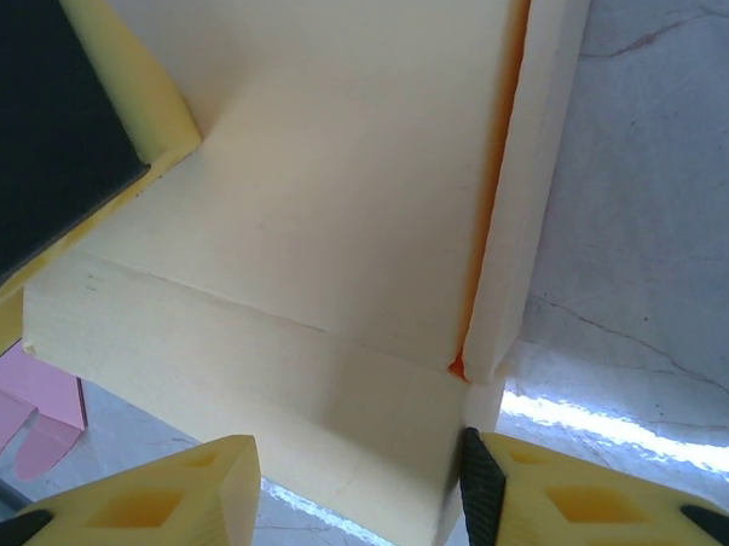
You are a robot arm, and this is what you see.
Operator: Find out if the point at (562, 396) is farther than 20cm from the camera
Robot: nope
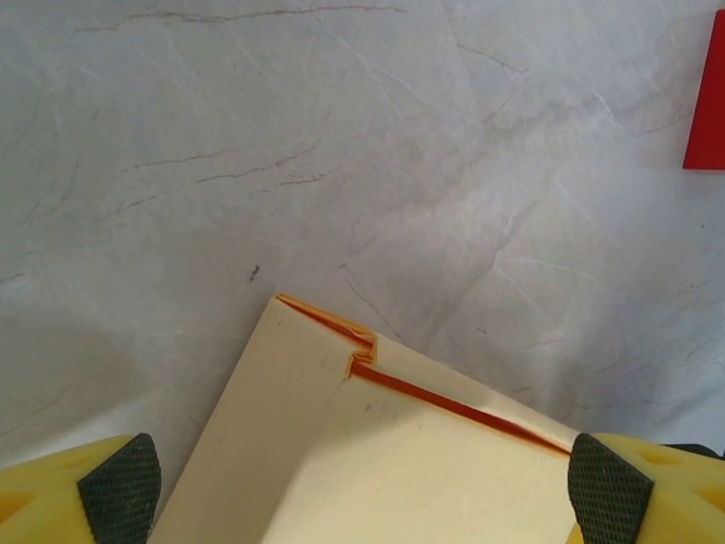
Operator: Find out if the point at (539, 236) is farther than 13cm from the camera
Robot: yep
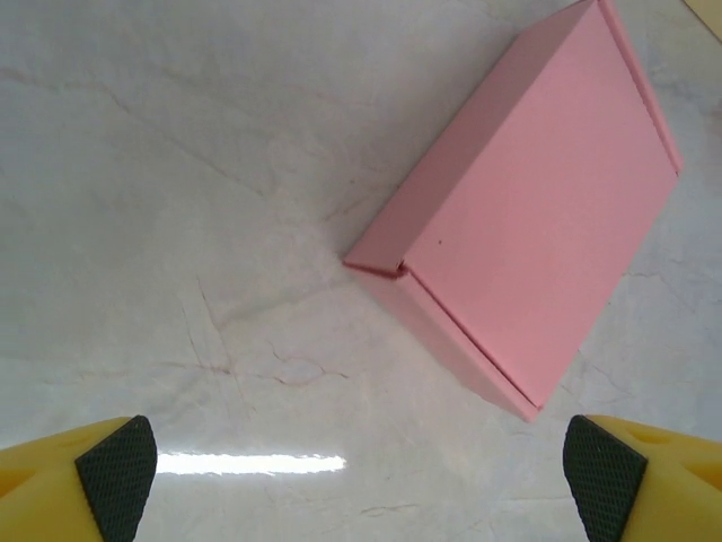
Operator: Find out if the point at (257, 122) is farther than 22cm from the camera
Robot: nope
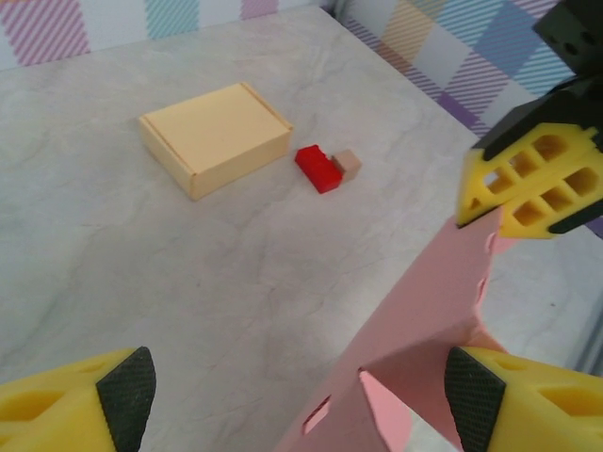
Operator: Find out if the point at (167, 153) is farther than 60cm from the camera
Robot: nope
